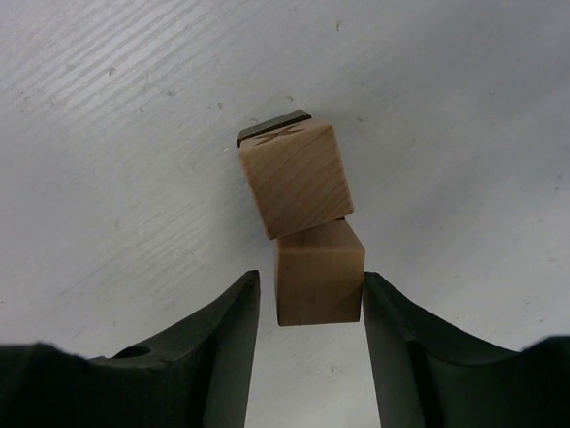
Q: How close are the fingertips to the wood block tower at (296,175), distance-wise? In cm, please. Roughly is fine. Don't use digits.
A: five centimetres
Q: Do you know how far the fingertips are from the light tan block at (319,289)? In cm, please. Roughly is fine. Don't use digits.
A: two centimetres
